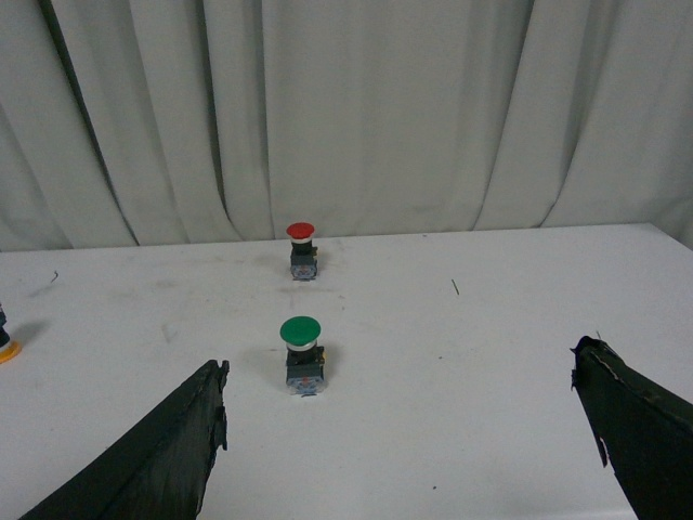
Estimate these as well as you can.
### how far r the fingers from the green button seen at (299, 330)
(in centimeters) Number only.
31.9

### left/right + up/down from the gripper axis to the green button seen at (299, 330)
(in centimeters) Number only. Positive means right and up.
[-5.5, -19.1]

